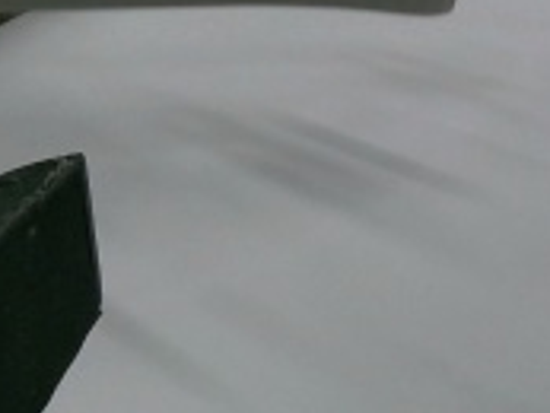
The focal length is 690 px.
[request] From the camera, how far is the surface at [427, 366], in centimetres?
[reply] It's 23.6 centimetres away.
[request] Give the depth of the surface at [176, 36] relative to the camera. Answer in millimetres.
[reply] The depth is 427 millimetres.
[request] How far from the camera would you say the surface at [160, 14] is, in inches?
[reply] 17.8 inches or so.
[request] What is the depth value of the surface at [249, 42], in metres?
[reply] Estimated at 0.406 metres.
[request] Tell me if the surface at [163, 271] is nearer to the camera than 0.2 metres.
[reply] no
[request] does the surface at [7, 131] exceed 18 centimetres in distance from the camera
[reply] yes
